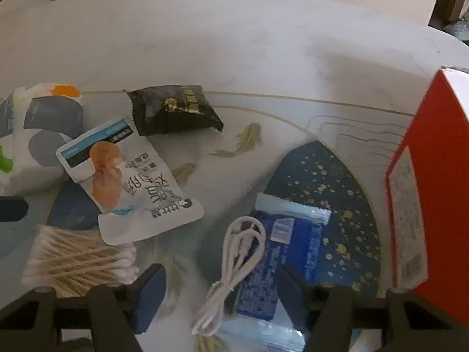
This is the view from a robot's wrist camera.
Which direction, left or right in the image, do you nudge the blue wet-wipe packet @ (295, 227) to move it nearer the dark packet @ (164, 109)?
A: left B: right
A
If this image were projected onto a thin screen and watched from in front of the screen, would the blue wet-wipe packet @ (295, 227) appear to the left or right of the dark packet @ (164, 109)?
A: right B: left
A
